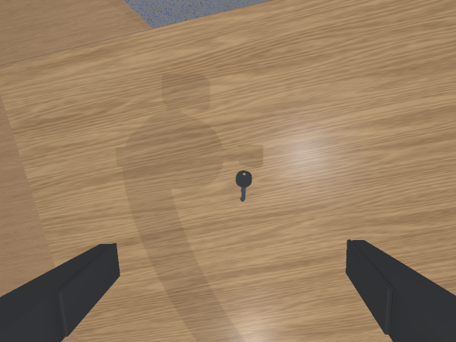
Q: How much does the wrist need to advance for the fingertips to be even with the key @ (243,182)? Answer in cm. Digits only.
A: 16.8
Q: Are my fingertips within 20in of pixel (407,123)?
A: Yes.
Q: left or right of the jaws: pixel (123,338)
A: left
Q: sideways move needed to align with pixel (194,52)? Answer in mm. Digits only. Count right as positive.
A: -56
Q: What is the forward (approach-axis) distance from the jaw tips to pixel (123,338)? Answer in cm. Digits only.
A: 17.0
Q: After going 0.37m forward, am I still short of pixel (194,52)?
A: No.
